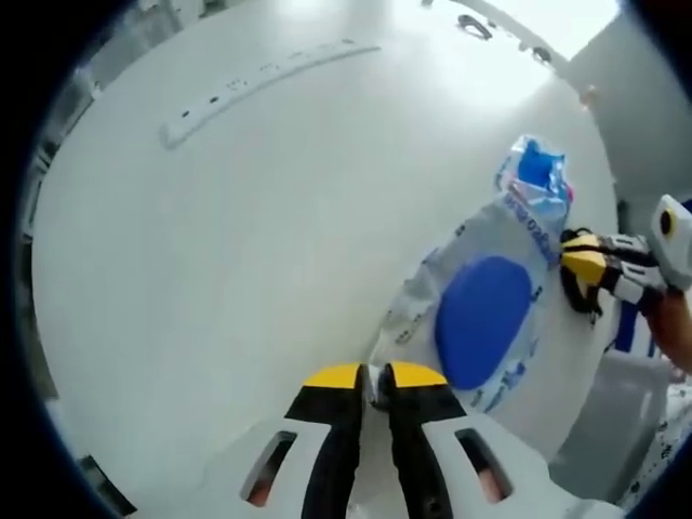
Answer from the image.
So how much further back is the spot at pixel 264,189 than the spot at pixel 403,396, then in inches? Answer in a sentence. I'd say 2.7 inches.
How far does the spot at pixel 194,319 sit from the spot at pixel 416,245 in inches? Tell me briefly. Somewhere around 6.5 inches.
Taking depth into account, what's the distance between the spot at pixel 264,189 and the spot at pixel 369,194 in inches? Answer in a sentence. It comes to 3.0 inches.
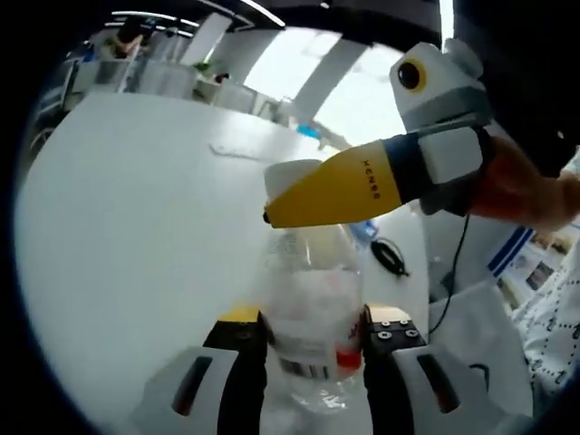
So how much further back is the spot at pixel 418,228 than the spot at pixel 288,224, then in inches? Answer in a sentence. I'd say 40.5 inches.
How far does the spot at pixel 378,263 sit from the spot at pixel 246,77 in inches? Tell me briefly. Somewhere around 184.2 inches.
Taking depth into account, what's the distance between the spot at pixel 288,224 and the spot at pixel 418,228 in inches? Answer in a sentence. It comes to 49.5 inches.
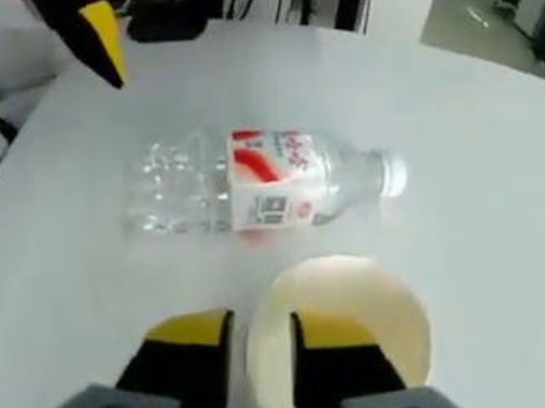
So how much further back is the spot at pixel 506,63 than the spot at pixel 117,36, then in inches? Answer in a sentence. I'd say 77.2 inches.
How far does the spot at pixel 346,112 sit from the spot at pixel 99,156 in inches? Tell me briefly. Somewhere around 8.7 inches.
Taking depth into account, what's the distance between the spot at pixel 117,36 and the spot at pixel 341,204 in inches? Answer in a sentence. It comes to 6.3 inches.
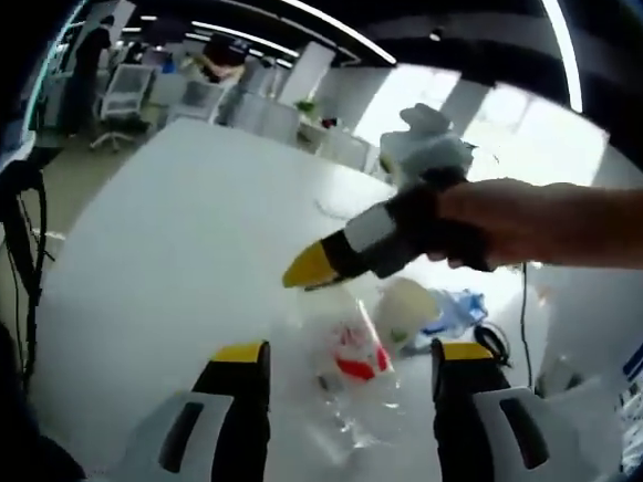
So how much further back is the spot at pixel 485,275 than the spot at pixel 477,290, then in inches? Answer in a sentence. I'd say 6.9 inches.
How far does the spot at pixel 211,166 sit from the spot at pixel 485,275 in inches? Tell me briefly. Somewhere around 38.9 inches.
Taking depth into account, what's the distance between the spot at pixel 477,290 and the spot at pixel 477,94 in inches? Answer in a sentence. It comes to 124.8 inches.
